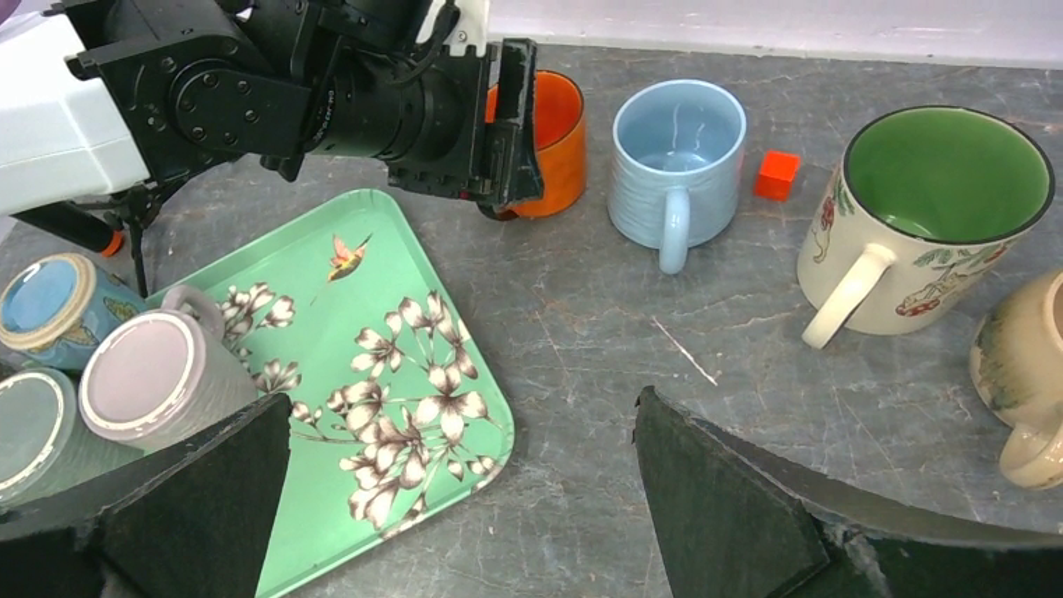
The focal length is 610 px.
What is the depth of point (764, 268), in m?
0.455
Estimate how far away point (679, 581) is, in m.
0.119
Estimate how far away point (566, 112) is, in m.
0.471
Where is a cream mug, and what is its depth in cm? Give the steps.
Location: (1016, 355)
Edges: (1016, 291), (1016, 484)
Size in the image = 484 - 291 = 193 px
Physical size ≈ 10.6 cm
Depth = focal length · physical size / size in the image = 610 · 10.6 / 193 = 33.5 cm
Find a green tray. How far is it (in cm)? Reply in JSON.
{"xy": [316, 303], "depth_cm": 52.7}
